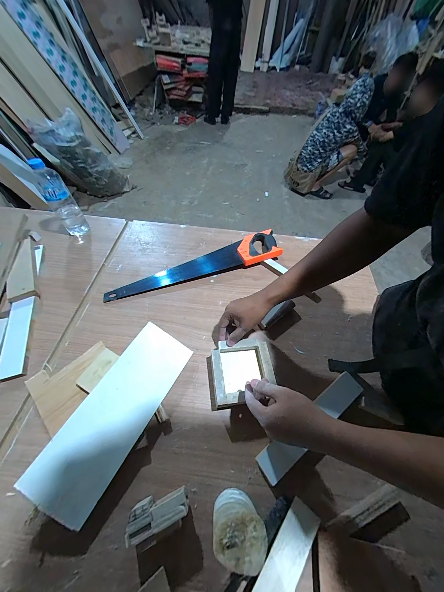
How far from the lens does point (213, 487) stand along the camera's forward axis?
35.6 centimetres

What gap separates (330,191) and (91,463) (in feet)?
8.72

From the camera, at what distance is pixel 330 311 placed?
556 millimetres

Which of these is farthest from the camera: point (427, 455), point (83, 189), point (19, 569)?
point (83, 189)

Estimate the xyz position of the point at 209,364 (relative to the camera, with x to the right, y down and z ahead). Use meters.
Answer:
(-0.028, 0.154, 0.474)

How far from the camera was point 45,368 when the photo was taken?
1.494 ft

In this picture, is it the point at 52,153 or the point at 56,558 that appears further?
the point at 52,153

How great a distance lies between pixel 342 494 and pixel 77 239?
2.968 feet

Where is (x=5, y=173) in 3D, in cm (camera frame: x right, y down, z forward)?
(-189.4, -107.5, 184.0)

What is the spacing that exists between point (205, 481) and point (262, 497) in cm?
9.9

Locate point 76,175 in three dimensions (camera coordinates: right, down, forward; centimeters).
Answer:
(-138.7, -114.9, 200.6)

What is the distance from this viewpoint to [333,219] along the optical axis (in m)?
2.01

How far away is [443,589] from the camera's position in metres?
0.30

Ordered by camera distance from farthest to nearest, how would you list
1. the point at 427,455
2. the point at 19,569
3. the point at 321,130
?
1. the point at 321,130
2. the point at 19,569
3. the point at 427,455

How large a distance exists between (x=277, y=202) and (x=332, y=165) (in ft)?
1.89

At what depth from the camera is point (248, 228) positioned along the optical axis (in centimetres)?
203.0

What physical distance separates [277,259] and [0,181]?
8.184ft

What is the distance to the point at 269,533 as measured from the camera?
319 millimetres

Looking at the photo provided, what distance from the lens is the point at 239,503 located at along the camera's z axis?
28.4cm

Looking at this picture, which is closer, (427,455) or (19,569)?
(427,455)

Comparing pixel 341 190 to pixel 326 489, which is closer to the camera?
pixel 326 489

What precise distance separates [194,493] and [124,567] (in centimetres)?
12.4

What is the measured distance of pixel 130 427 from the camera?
382 mm
